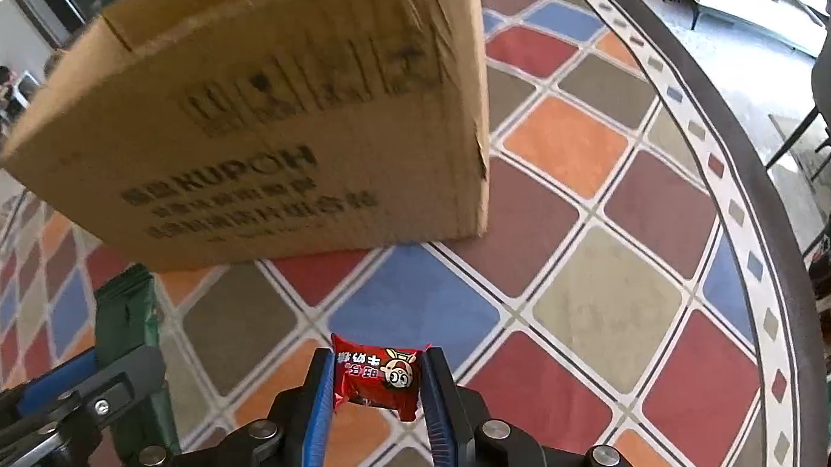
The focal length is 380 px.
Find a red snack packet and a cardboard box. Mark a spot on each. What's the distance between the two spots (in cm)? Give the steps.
Red snack packet: at (370, 375), depth ≈ 11.5 cm
Cardboard box: at (286, 93), depth ≈ 10.2 cm
Offset across the image ≈ 9.0 cm
Depth offset = 11.5 − 10.2 = 1.3 cm
Total distance = √(offset across the image² + depth offset²) = √(9.0² + 1.3²) = 9.1 cm
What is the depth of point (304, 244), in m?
0.20
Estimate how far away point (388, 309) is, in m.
0.19
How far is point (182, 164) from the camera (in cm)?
13.0
